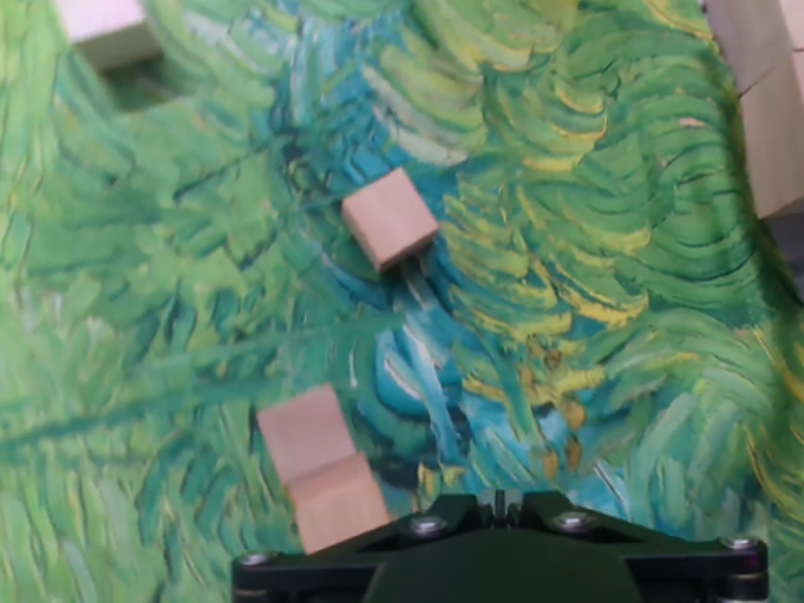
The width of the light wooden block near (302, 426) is 30 mm.
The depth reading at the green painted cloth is 352 mm.
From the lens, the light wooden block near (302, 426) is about 299 mm away.
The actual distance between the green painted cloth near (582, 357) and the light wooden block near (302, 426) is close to 129 mm.
